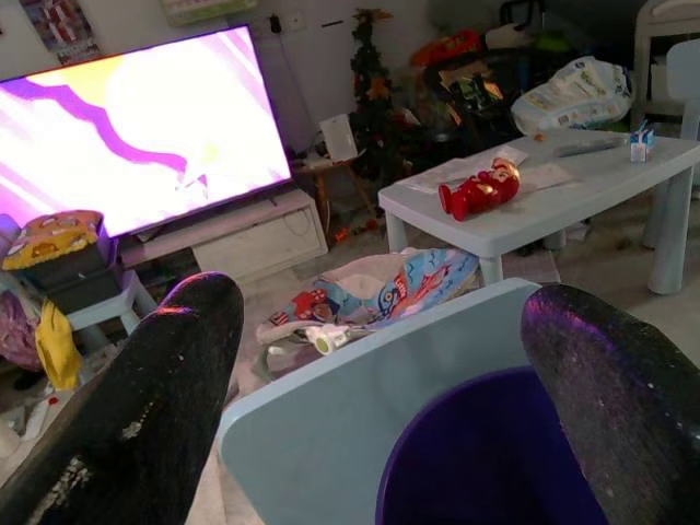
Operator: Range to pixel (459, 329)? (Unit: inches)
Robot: The depth is 17.9in.
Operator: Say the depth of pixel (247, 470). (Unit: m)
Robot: Estimated at 0.407m.
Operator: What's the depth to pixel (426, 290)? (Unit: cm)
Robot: It's about 105.9cm away.
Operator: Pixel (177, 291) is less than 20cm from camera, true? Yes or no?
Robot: yes
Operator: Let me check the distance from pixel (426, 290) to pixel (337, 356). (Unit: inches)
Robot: They're about 25.9in apart.
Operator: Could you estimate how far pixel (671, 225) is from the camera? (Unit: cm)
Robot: Maybe 121.7cm.
